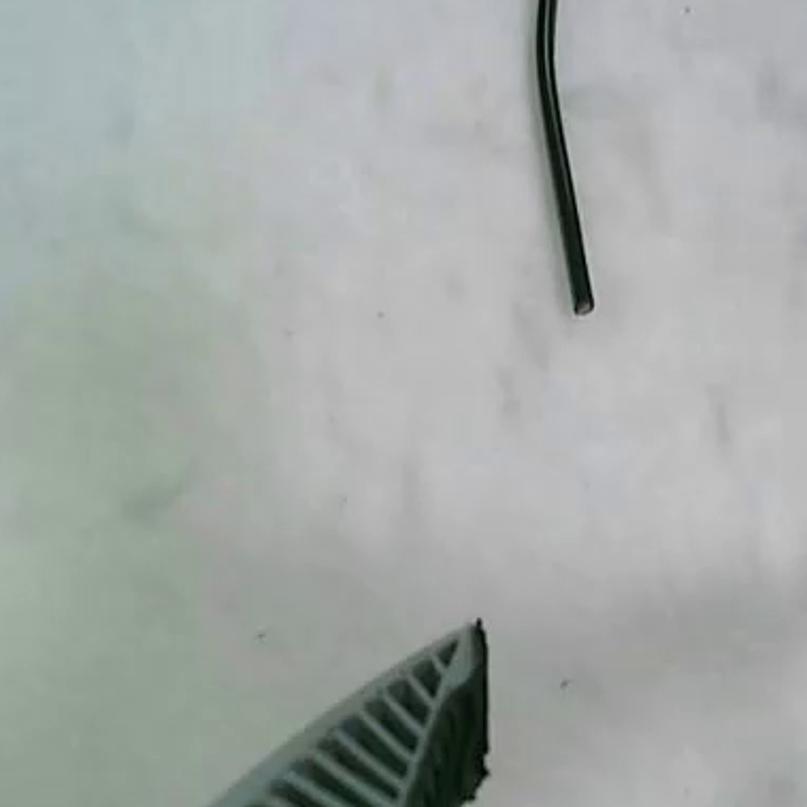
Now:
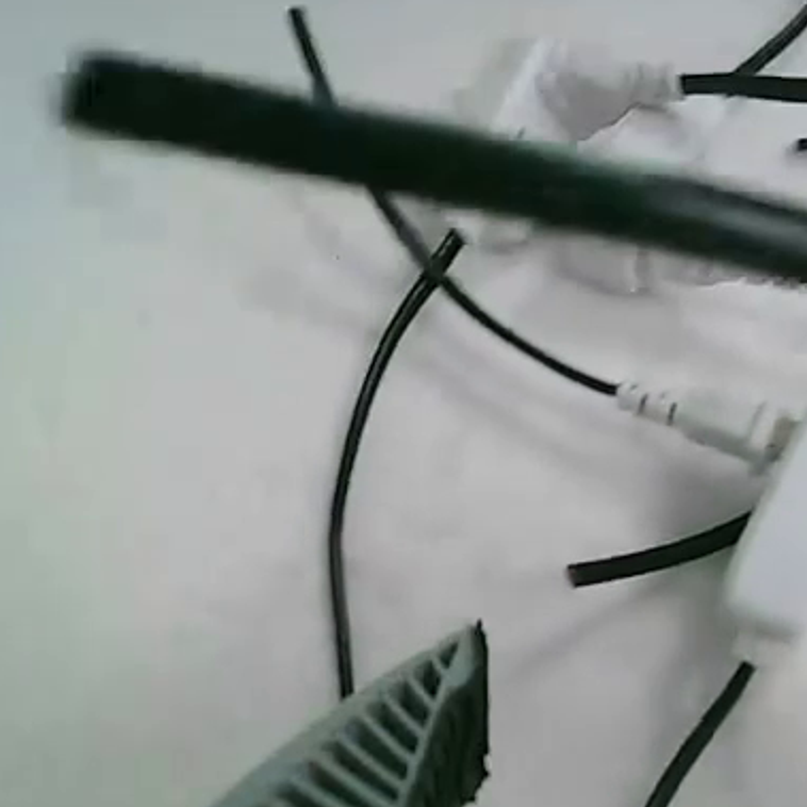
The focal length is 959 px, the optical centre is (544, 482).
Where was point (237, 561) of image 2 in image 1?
[418, 91]
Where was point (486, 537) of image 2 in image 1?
[766, 38]
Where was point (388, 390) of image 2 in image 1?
out of view
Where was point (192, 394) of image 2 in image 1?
out of view
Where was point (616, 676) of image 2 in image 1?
out of view
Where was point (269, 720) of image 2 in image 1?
[478, 299]
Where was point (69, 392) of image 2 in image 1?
out of view
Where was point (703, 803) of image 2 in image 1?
out of view
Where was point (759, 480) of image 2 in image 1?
out of view
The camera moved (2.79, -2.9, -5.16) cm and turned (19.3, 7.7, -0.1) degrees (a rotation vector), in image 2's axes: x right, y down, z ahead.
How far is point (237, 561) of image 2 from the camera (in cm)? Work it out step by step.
Match in image 1: (418, 91)
Lens distortion: small
Corrected for the turn = (418, 91) rotated by (-19.3, -7.7, 0.1) degrees = (298, 429)
Disparity in y = 429 - 561 = -132 px
Pixels from centre = 429 - 482 = -53 px
Depth = (focal length * move down - pixels from centre * move ahead) / disparity = (959 * (-2.9) - (-53) * (-5.16)) / (-132) = (-2781.1 - 273.48) / (-132) = -3054.58 / (-132) = 23.1 cm
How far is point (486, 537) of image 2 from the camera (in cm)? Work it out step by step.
Match in image 1: (766, 38)
Lens distortion: small
Corrected for the turn = (766, 38) rotated by (-19.3, -7.7, 0.1) degrees = (620, 394)
Disparity in y = 394 - 537 = -143 px
Pixels from centre = 394 - 482 = -88 px
Depth = (focal length * move down - pixels from centre * move ahead) / disparity = (959 * (-2.9) - (-88) * (-5.16)) / (-143) = (-2781.1 - 454.08) / (-143) = -3235.18 / (-143) = 22.6 cm
